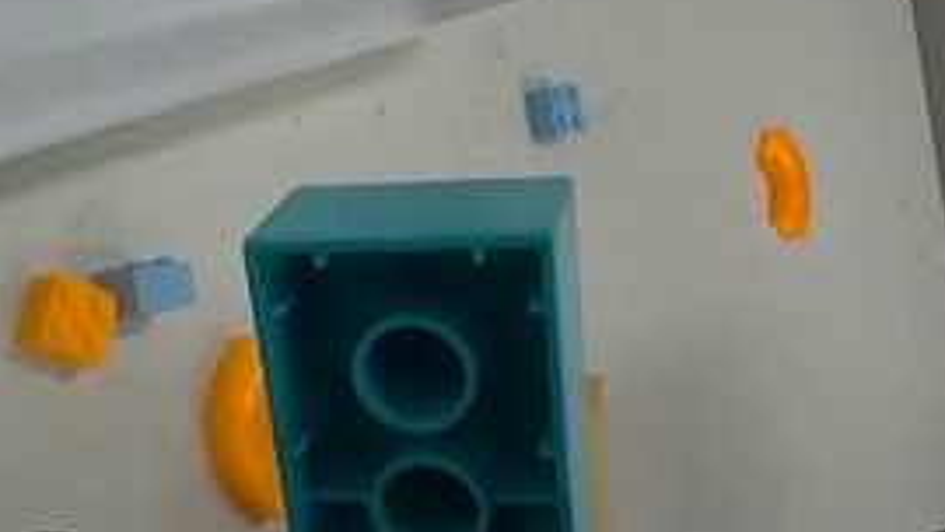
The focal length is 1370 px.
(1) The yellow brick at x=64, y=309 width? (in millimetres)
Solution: Around 19 mm
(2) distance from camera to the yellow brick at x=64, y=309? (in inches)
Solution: Around 11.1 in
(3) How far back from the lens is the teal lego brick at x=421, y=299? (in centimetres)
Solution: Around 13.8 cm
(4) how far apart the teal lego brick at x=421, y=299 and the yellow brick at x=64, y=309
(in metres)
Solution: Around 0.163 m
